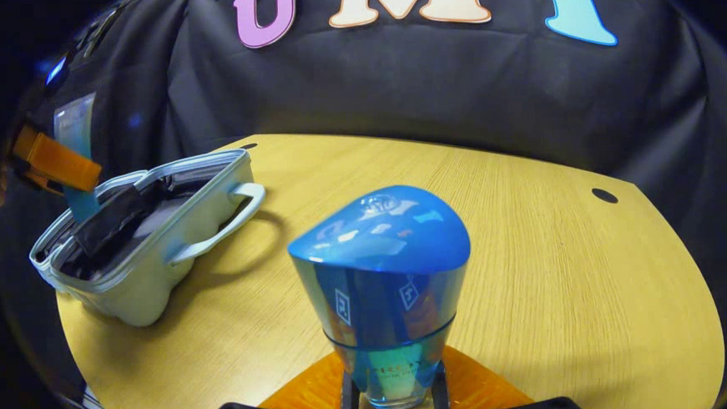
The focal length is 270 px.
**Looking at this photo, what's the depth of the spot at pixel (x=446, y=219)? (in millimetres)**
Roughly 70mm

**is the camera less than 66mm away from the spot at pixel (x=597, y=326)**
No

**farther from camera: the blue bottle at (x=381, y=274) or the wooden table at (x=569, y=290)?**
The wooden table

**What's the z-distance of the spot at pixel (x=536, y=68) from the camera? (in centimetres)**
Roughly 42.9cm

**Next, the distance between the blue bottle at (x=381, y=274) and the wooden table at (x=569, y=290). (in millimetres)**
Roughly 236mm

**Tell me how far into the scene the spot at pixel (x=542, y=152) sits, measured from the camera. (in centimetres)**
Roughly 51.9cm

